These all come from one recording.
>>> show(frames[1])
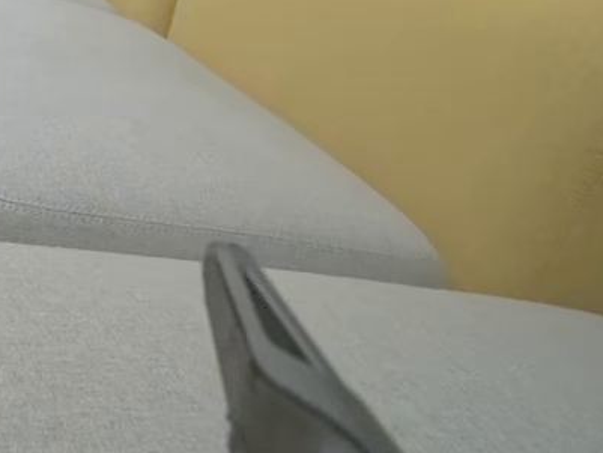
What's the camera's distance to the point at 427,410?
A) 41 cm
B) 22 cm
A
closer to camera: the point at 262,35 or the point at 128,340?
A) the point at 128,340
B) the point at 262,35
A
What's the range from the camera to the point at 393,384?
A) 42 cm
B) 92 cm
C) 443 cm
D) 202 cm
A
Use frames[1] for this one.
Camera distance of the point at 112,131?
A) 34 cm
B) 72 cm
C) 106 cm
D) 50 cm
B
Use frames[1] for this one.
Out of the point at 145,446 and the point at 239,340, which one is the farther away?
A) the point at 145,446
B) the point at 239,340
A
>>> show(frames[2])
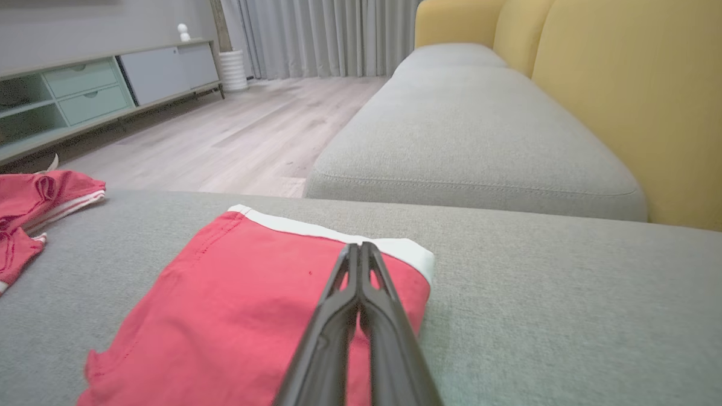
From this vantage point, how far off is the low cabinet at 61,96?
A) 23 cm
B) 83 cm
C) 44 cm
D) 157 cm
D
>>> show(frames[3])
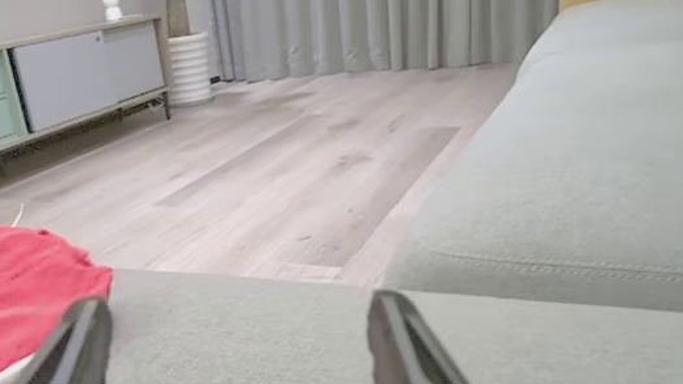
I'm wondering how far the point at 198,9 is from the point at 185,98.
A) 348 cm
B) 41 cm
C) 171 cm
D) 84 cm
D
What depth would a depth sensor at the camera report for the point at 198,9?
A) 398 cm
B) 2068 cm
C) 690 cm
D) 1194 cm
A
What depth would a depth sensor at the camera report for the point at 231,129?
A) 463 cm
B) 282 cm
B
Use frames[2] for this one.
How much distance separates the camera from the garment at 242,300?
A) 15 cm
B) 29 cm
A
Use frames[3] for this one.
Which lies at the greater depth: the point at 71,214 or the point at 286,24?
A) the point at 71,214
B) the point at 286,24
B
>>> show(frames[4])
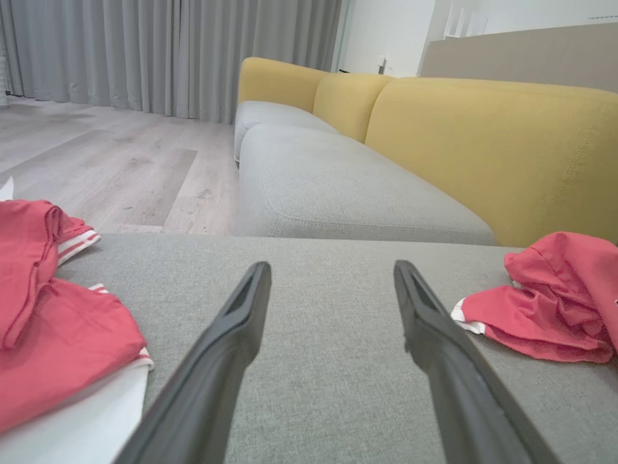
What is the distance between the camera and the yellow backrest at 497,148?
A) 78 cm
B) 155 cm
A
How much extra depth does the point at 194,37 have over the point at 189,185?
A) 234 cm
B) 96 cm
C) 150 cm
C
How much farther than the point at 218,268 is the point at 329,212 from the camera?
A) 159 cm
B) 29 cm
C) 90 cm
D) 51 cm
B
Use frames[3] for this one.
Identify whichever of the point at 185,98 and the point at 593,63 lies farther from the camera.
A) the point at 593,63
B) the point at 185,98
B
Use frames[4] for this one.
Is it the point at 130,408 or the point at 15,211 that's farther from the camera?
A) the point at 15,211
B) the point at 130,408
A
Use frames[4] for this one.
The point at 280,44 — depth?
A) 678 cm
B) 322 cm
B
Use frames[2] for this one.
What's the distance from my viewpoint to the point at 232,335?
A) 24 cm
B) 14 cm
B
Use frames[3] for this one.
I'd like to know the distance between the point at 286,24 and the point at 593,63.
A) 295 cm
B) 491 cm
A
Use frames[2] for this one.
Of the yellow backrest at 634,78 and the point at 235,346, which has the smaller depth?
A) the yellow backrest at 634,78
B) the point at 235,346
B
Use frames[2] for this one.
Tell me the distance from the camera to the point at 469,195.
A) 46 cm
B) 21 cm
A
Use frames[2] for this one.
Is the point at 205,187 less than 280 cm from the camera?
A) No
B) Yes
B
